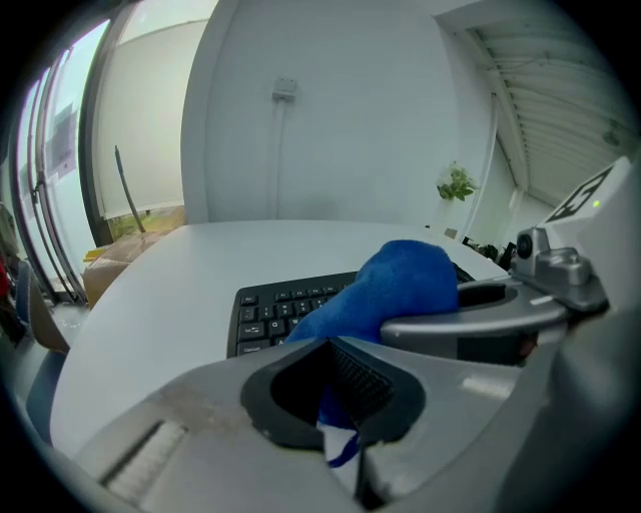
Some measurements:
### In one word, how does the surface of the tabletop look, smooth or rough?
Smooth

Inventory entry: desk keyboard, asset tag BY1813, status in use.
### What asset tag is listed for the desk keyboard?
BY1813

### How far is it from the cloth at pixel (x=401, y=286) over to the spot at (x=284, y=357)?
approx. 3.2 in

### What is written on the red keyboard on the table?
The keyboard is black, not red.

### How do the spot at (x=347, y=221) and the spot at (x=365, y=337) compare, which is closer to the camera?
the spot at (x=365, y=337)

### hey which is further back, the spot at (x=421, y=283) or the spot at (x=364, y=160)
the spot at (x=364, y=160)

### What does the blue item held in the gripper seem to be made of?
Soft fabric

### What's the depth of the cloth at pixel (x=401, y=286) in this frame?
approx. 3.5 in

